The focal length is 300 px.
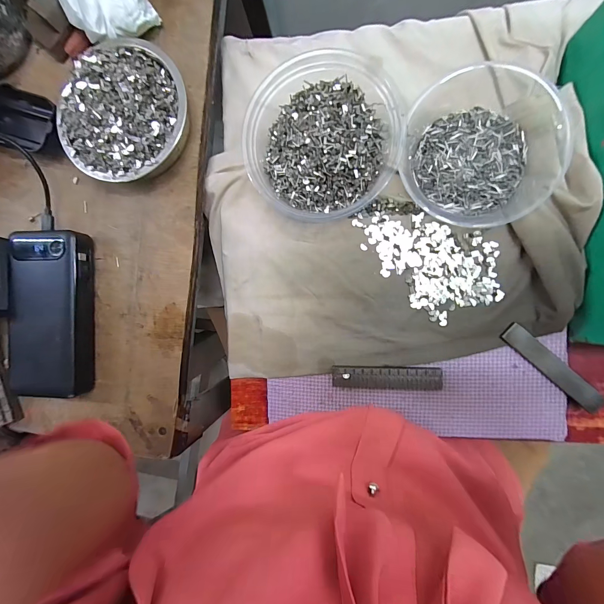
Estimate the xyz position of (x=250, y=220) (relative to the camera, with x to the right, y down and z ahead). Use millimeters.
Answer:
(-52, -83, 303)

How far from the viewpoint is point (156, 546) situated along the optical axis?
0.168 m

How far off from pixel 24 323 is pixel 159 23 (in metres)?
0.307

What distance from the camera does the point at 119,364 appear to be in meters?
0.290

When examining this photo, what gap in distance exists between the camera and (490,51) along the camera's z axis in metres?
0.272

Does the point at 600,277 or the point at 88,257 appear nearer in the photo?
the point at 600,277

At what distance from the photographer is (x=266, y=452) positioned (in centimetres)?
24.2

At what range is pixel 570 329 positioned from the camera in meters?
0.259

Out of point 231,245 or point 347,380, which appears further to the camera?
point 231,245

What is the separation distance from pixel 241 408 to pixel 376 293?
0.181 metres

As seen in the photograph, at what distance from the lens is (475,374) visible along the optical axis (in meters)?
0.272

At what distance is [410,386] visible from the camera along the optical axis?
0.272 meters

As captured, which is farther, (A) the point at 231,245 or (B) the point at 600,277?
(A) the point at 231,245

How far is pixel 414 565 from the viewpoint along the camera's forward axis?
0.171m

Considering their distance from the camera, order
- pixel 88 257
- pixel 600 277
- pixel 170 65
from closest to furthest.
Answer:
pixel 600 277 → pixel 170 65 → pixel 88 257

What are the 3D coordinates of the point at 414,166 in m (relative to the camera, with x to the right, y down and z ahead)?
(0.101, -0.121, 0.267)

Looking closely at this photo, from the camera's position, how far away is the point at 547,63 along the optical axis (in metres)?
0.255

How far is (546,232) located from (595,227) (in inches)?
1.31

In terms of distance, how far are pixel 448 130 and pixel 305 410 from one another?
0.285m

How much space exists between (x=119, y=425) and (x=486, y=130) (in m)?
0.427

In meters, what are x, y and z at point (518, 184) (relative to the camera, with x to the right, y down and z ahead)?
(0.182, -0.099, 0.251)

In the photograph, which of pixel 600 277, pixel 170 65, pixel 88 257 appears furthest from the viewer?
pixel 88 257

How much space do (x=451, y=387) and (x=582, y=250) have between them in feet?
0.500
